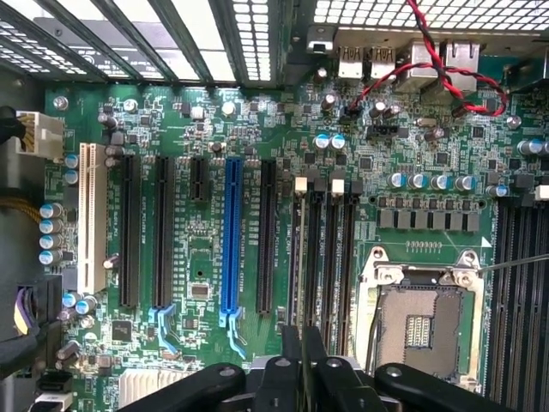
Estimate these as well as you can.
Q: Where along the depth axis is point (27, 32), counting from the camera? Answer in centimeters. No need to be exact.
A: 14 cm
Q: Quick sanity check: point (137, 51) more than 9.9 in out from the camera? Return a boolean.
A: false
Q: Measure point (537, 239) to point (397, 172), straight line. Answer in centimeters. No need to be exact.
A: 9 cm
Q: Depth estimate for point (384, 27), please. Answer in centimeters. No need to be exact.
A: 16 cm
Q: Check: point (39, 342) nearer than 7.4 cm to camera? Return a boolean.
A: false
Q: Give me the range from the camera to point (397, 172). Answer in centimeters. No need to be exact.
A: 20 cm
